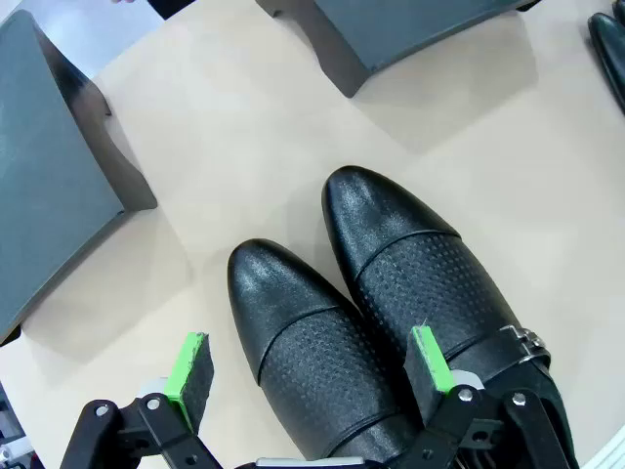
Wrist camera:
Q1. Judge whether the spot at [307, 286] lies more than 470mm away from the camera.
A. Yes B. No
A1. B

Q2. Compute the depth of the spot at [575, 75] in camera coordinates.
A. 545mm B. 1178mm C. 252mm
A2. C

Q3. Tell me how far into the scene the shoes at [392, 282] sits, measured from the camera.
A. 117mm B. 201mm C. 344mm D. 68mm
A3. B

